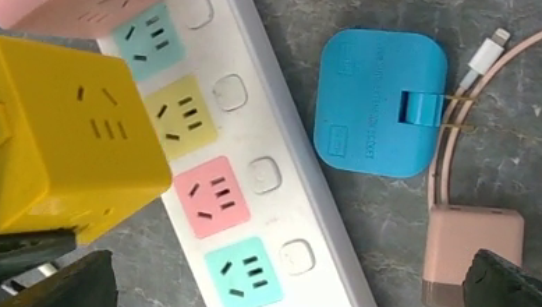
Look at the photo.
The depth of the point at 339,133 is 28.3 centimeters.
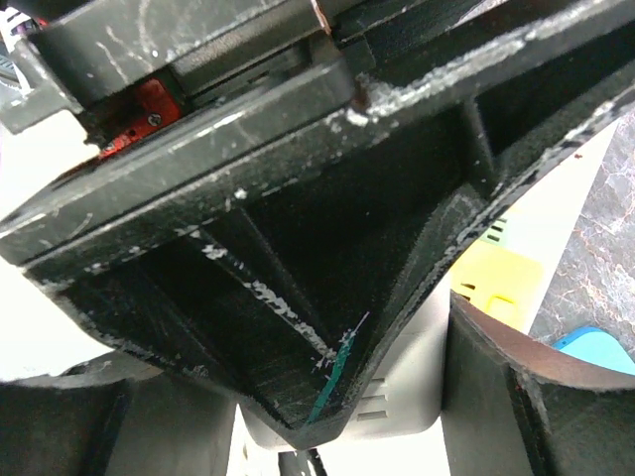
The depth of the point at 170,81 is 6.3 centimeters.
